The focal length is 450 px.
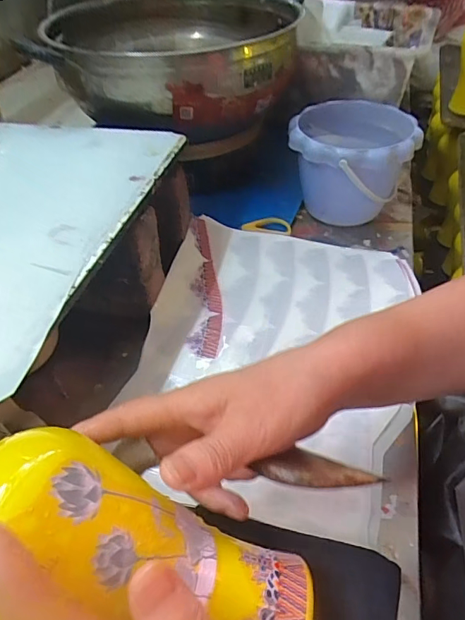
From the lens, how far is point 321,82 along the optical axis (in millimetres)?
748

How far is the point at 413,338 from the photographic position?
0.907 ft

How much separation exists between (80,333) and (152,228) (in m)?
0.136

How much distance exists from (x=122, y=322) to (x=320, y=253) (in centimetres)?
25.3

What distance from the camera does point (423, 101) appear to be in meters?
1.825

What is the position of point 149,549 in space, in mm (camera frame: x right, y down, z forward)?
(-36, 102, 182)

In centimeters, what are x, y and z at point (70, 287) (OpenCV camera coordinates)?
(-11.8, -1.6, 33.2)

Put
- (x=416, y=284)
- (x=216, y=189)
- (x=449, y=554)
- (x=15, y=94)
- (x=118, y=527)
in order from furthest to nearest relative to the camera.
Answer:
(x=15, y=94) → (x=216, y=189) → (x=416, y=284) → (x=449, y=554) → (x=118, y=527)

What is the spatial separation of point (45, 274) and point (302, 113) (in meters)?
0.397

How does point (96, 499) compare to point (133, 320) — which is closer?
point (96, 499)

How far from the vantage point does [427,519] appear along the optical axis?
1.129 ft

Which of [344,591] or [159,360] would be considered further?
[159,360]

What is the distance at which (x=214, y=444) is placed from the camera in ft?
0.685

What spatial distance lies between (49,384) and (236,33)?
1.878 ft

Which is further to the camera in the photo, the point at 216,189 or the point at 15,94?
the point at 15,94

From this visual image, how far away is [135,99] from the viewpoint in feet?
1.692

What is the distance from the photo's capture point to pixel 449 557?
0.301m

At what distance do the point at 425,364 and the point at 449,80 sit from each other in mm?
1298

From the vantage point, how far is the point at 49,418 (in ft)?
1.314

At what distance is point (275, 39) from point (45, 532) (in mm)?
518

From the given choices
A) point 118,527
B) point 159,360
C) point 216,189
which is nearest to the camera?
point 118,527

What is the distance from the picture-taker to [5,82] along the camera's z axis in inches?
42.95

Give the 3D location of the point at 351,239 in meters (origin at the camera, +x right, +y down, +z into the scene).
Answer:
(0.154, -0.089, 0.584)
